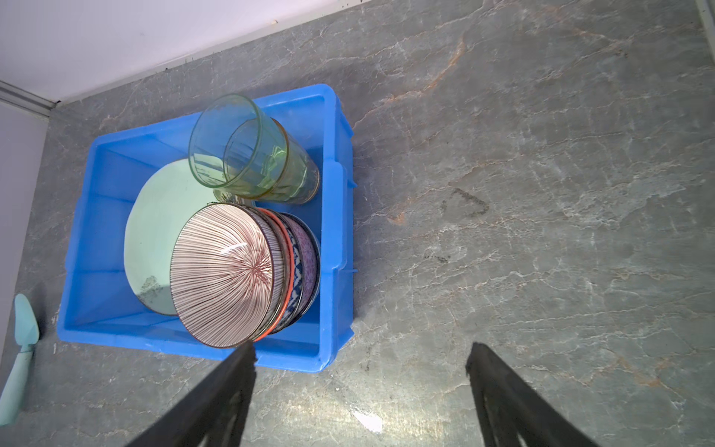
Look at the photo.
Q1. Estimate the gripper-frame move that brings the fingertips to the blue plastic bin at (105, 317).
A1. left by 0.343 meters / down by 0.180 meters / forward by 0.186 meters

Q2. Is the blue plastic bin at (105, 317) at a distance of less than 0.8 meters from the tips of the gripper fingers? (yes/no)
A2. yes

